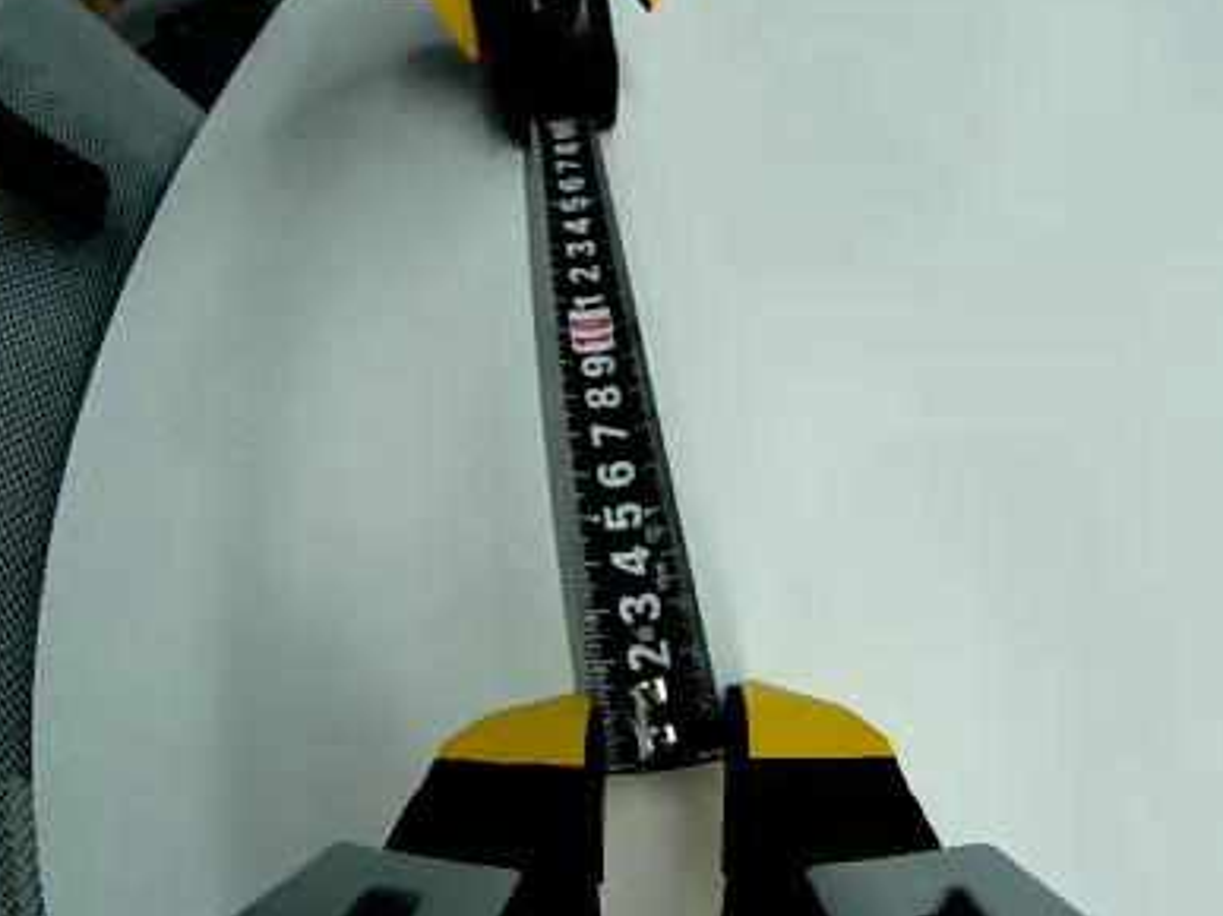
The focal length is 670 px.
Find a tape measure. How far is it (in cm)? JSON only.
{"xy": [636, 608], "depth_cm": 12.5}
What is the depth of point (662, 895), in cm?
10.3
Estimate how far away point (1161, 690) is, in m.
0.116
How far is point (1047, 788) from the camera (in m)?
0.108
